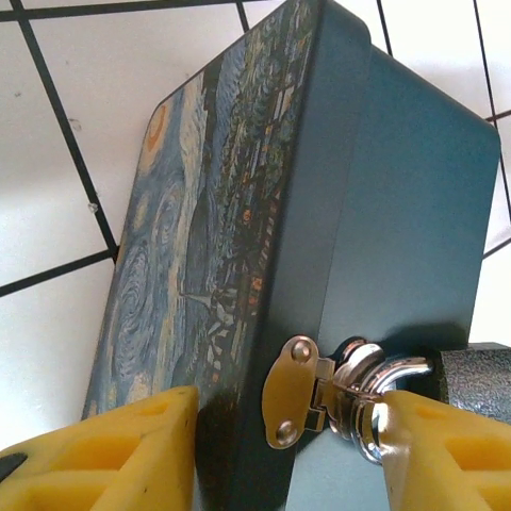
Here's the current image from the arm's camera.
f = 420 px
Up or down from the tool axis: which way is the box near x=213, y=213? up
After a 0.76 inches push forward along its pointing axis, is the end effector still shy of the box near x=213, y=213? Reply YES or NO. YES
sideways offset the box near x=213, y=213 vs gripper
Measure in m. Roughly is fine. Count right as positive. -0.02
